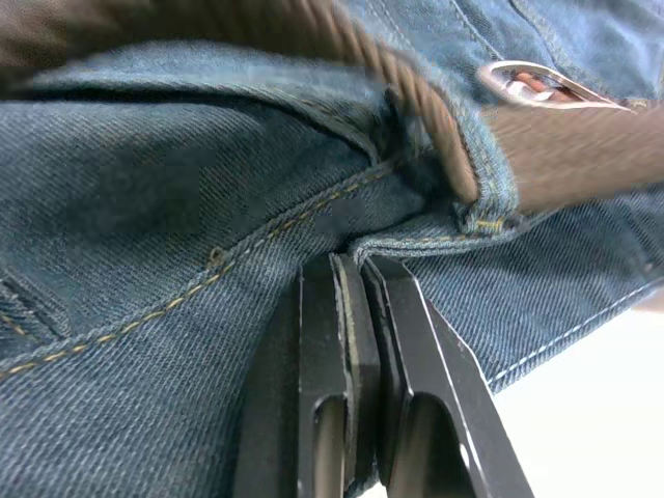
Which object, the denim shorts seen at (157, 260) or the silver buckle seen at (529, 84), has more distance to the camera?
The silver buckle is further.
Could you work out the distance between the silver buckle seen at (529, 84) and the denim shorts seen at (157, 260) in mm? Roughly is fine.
approx 135mm
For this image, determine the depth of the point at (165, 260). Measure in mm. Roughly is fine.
Depth: 85mm.
